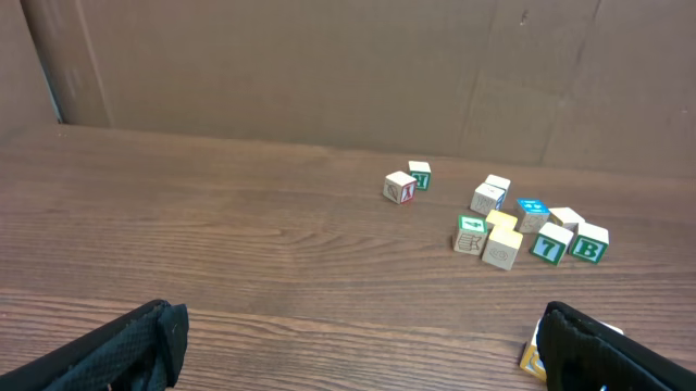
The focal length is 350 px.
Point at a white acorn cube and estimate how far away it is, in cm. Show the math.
Location: (399, 183)
Endpoints: (396, 203), (402, 172)
Apparent span = √((402 - 396)² + (203 - 172)²) = 32 px
Real span ≈ 4.2 cm
Distance from the camera = focal length × real span / apparent span = 350 × 4.2 / 32 = 45.9 cm
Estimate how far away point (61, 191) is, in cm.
43.5
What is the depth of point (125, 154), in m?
0.538
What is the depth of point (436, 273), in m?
0.360
